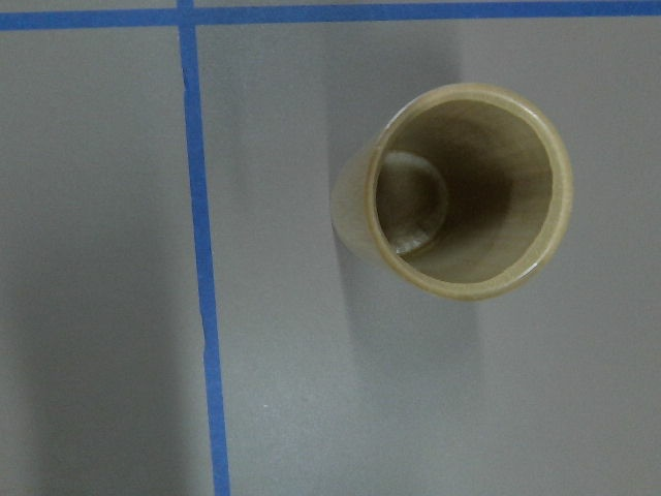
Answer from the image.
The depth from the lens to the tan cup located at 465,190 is 280 mm.
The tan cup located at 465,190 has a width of 83 mm.
